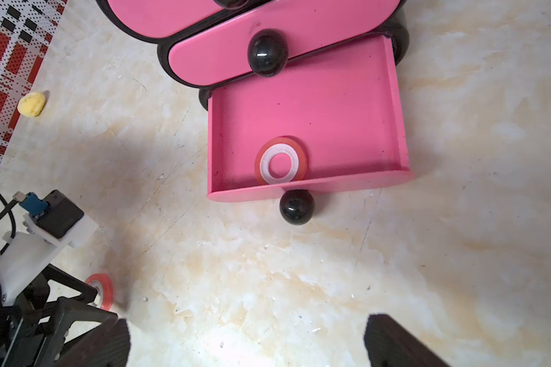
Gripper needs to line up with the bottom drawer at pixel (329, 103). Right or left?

Right

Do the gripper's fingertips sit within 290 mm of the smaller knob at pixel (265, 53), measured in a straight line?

Yes

